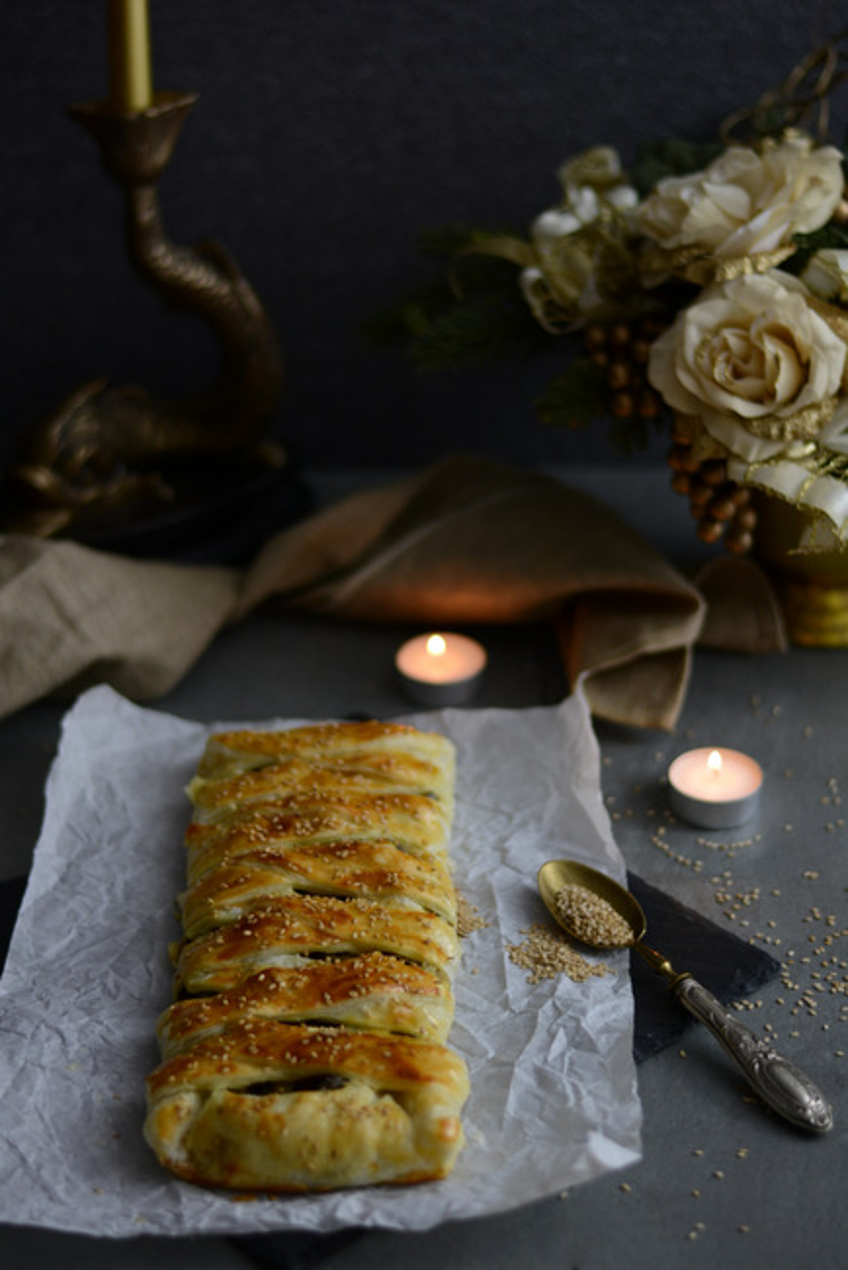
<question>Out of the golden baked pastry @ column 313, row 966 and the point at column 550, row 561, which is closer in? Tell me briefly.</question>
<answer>Looks like the golden baked pastry @ column 313, row 966.</answer>
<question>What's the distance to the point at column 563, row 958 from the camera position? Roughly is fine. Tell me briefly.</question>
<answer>It's about 32 inches away.</answer>
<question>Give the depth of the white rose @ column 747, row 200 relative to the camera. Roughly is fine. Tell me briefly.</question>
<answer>Looks like 36 inches.</answer>
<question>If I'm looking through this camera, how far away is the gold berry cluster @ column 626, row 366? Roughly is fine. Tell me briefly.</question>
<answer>The camera is 37 inches from the gold berry cluster @ column 626, row 366.</answer>
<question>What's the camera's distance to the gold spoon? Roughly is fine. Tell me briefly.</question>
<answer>31 inches, roughly.</answer>
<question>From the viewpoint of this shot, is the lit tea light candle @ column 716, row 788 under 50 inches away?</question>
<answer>Yes.</answer>
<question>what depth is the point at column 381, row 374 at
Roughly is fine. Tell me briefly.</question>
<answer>The depth is 46 inches.</answer>
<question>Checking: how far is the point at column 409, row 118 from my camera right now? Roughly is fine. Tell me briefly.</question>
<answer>Estimated at 43 inches.</answer>
